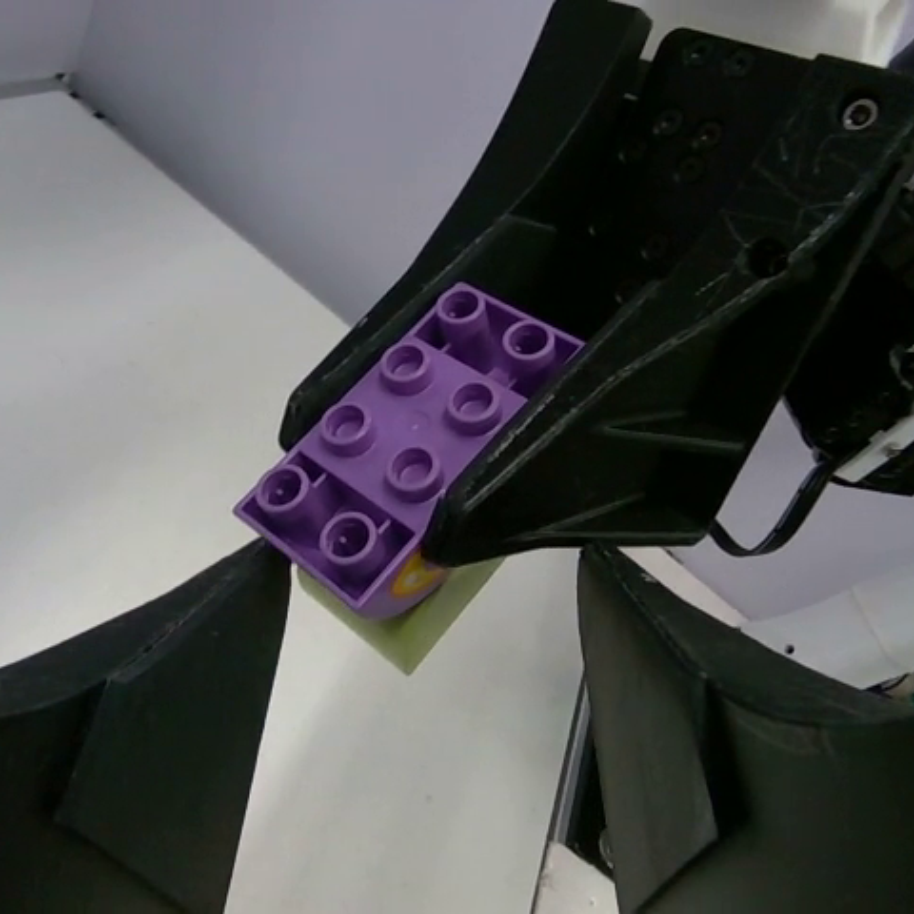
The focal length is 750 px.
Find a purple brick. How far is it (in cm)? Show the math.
Pixel: (351, 496)
Edges: (314, 575), (524, 314)
Apparent size = √((524 - 314)² + (575 - 314)²) = 335 px
Real size ≈ 6.0 cm
Depth = focal length · real size / apparent size = 750 · 6.0 / 335 = 13.4 cm
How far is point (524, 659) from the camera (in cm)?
60.2
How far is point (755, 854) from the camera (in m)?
0.063
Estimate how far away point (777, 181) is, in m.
0.138
